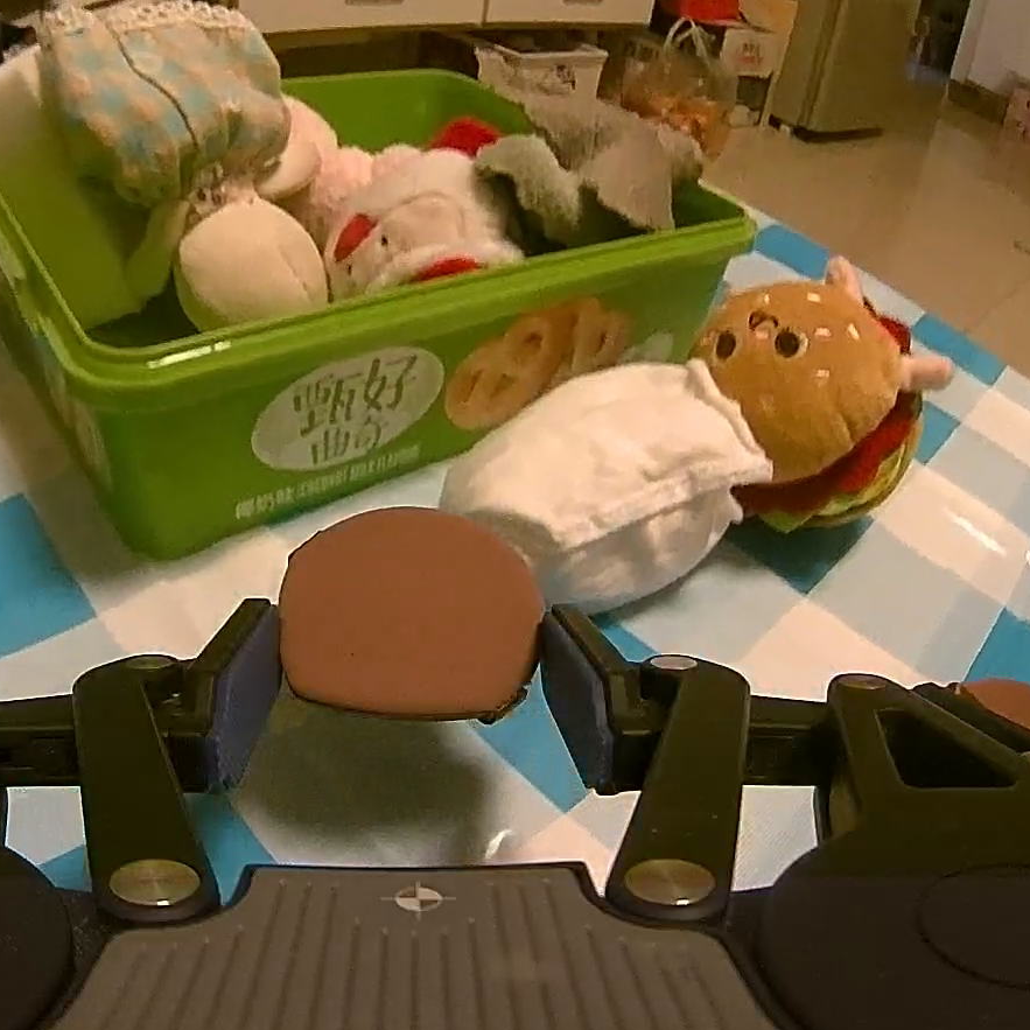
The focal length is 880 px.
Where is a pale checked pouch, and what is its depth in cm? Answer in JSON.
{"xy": [158, 104], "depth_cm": 24.8}
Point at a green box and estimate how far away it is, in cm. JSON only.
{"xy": [303, 384], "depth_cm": 21.9}
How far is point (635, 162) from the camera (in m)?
0.292
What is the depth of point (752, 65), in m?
1.773
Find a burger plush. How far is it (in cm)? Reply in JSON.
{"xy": [817, 396], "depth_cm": 22.0}
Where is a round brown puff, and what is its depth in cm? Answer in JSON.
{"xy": [408, 611], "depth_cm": 14.1}
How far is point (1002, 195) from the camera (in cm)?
193.1
